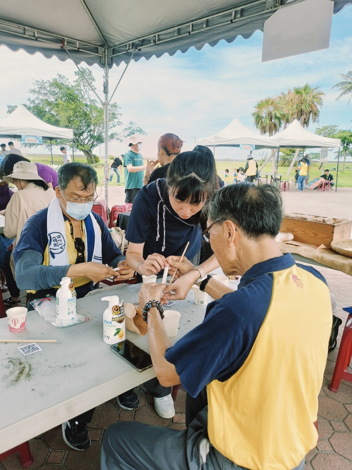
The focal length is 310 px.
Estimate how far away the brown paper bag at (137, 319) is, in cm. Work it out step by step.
Edge pixels: (135, 304), (137, 333)
Physical size ≈ 13.4 cm
Size in the image = √((137 - 135)² + (333 - 304)²) = 29 px
Depth = focal length × physical size / size in the image = 310 × 13.4 / 29 = 143.2 cm
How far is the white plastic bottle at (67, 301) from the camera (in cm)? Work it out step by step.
Edge pixels: (66, 276), (66, 320)
Physical size ≈ 20.1 cm
Size in the image = 320 - 276 = 44 px
Depth = focal length × physical size / size in the image = 310 × 20.1 / 44 = 141.6 cm
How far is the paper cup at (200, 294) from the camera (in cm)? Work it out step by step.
Edge pixels: (196, 284), (196, 304)
Physical size ≈ 11.2 cm
Size in the image = 304 - 284 = 20 px
Depth = focal length × physical size / size in the image = 310 × 11.2 / 20 = 173.6 cm
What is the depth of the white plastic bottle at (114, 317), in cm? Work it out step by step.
Edge pixels: (112, 295), (115, 344)
Physical size ≈ 20.4 cm
Size in the image = √((115 - 112)² + (344 - 295)²) = 49 px
Depth = focal length × physical size / size in the image = 310 × 20.4 / 49 = 129.1 cm
